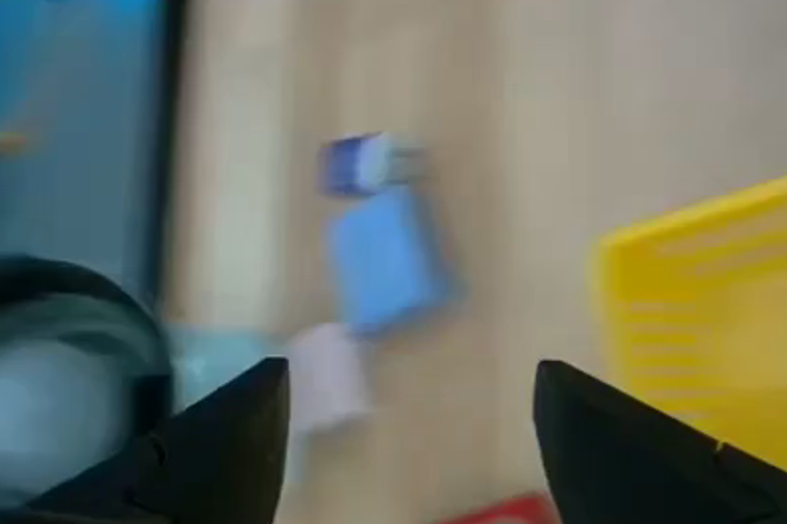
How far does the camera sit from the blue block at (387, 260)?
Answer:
290 millimeters.
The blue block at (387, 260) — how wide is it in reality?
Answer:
50 millimeters.
